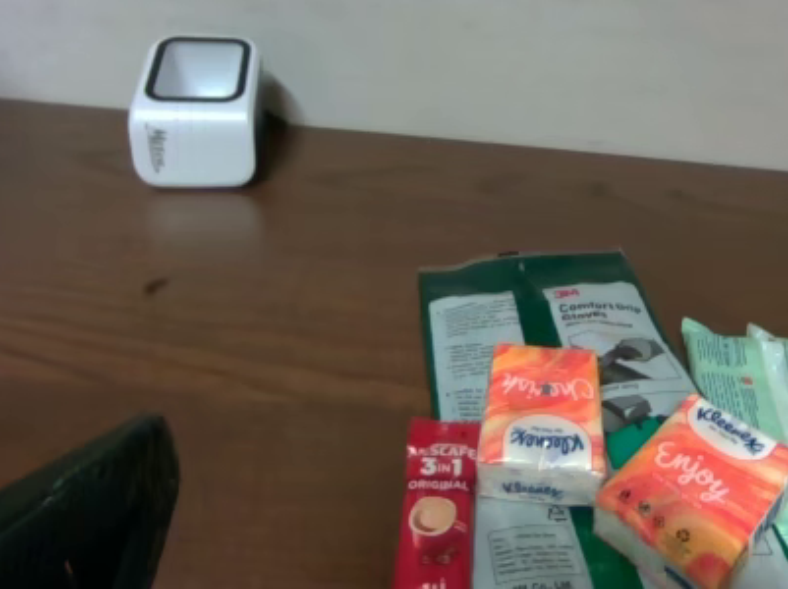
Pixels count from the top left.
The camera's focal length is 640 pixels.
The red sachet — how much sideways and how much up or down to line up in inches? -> 0.8 inches left; 5.3 inches down.
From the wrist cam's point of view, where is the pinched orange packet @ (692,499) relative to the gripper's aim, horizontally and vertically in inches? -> 3.0 inches right; 4.7 inches down.
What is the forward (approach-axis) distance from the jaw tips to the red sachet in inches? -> ~4.5 inches.
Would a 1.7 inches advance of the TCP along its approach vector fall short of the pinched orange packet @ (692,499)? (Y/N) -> Y.
